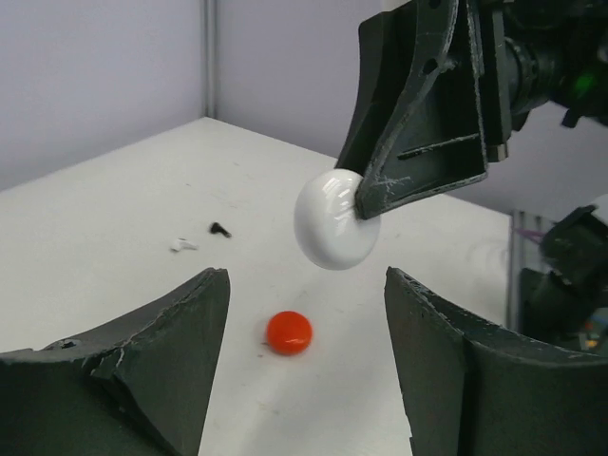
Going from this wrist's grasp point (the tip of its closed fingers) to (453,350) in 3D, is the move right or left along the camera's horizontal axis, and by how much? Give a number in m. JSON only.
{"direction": "right", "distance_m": 0.031}

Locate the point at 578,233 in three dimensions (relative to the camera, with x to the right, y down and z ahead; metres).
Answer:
(0.293, 0.002, 0.394)

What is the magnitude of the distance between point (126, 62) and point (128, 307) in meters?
0.49

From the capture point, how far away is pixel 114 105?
682 millimetres

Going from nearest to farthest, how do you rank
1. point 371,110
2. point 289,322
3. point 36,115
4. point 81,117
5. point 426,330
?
point 426,330 < point 371,110 < point 289,322 < point 36,115 < point 81,117

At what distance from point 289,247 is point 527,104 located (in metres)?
0.34

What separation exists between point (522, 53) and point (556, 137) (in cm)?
51.5

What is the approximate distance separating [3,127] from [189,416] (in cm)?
61.8

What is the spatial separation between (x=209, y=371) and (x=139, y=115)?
740mm

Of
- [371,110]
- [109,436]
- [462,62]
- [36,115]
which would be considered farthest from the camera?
[36,115]

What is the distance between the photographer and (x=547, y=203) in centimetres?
69.6

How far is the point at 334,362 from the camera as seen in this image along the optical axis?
380mm

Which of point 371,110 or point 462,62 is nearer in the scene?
point 462,62

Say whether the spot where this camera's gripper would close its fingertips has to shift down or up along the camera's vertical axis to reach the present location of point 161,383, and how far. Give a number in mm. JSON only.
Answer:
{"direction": "down", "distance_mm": 17}

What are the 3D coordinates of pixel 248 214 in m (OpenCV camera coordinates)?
(-0.086, -0.027, 0.577)

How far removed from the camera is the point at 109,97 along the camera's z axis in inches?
26.30

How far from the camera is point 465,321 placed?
9.0 centimetres

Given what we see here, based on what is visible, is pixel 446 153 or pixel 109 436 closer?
pixel 109 436

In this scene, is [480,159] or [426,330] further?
[480,159]

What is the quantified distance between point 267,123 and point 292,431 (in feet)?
2.33

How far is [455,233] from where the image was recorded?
24.19 inches

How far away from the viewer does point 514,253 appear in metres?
0.59

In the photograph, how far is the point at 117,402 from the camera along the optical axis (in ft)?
0.21

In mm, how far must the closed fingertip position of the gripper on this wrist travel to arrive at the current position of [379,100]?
119

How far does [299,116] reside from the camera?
83.3 centimetres

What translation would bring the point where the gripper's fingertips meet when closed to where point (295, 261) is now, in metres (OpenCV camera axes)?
(-0.011, 0.022, 0.351)

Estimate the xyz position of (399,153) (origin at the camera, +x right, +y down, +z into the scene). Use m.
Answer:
(0.047, -0.039, 0.183)
